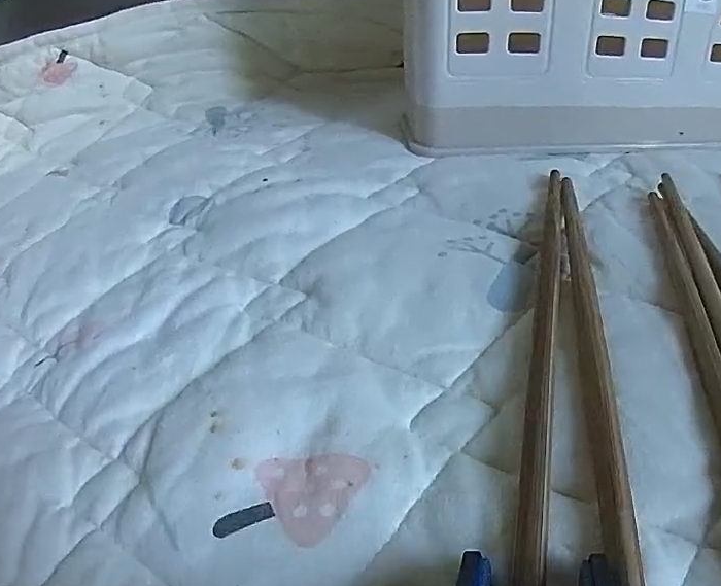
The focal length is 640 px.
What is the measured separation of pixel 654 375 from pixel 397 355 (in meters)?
0.07

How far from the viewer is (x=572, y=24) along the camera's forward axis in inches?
9.89

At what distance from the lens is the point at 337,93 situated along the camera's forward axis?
1.226ft

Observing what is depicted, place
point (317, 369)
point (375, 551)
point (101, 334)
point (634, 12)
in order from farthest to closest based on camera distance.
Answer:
1. point (634, 12)
2. point (101, 334)
3. point (317, 369)
4. point (375, 551)

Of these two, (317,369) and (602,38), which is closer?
(317,369)

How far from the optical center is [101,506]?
0.14 metres

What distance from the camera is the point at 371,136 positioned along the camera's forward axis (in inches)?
12.28

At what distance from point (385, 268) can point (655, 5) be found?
17.3 cm

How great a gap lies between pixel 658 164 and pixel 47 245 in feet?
0.93

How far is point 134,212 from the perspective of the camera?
27.7cm

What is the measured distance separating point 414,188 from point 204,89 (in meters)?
0.20

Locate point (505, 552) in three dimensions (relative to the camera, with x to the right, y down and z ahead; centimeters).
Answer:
(2.9, 5.4, 12.1)

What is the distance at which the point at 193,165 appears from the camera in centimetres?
31.1

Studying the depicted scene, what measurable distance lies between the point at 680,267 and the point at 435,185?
0.11 metres

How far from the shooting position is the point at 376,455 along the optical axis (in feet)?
0.48

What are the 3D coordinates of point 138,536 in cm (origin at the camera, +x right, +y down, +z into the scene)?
(-5.5, 5.3, 13.6)

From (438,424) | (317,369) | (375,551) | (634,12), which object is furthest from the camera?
(634,12)

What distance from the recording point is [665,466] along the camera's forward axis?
13.2 centimetres

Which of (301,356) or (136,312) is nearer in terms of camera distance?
(301,356)

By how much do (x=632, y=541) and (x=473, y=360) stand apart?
6.9 cm

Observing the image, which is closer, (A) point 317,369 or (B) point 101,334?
(A) point 317,369

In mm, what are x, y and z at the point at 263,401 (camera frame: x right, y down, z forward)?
(-26, 28, 167)

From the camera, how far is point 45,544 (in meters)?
0.14
